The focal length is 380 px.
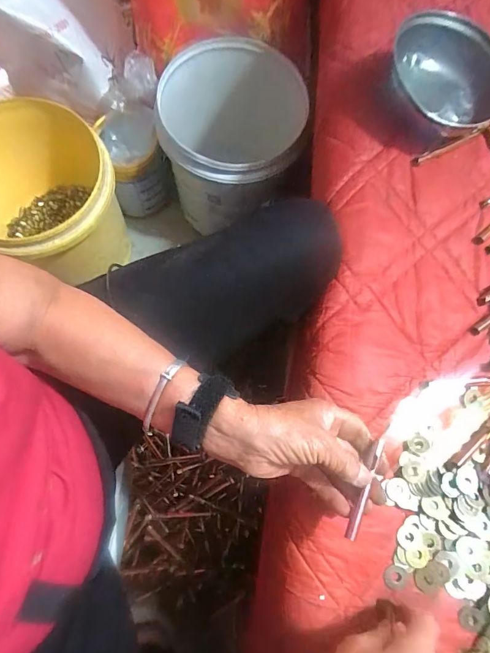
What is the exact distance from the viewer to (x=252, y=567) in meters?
0.631

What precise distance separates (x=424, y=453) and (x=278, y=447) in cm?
17.0

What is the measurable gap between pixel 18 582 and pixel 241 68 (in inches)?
35.79

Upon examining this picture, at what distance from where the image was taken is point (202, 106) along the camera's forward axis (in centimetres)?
86.1

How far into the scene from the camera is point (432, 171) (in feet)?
1.508

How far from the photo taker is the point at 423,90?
501mm

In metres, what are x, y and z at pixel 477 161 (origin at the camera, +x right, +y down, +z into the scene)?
(0.273, -0.190, 0.469)

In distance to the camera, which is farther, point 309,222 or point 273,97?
point 273,97

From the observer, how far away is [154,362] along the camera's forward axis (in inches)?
12.01

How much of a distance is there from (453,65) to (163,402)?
50.4 centimetres

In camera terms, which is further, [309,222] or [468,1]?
[468,1]

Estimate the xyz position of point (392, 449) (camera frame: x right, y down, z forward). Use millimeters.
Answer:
(144, 121, 360)

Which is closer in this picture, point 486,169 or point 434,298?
point 434,298

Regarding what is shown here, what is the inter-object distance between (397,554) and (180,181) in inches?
28.23

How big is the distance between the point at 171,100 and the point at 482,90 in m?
0.566

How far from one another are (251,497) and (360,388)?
32.5 centimetres

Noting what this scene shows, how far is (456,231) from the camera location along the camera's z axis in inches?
17.45

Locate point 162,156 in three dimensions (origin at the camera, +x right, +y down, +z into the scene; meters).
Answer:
(-0.157, -0.317, 0.752)

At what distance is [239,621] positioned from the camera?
645 mm

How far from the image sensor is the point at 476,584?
1.073 ft

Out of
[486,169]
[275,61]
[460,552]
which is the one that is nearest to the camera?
[460,552]

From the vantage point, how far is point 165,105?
2.633 feet

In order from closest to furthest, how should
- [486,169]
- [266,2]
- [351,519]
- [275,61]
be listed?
1. [351,519]
2. [486,169]
3. [266,2]
4. [275,61]
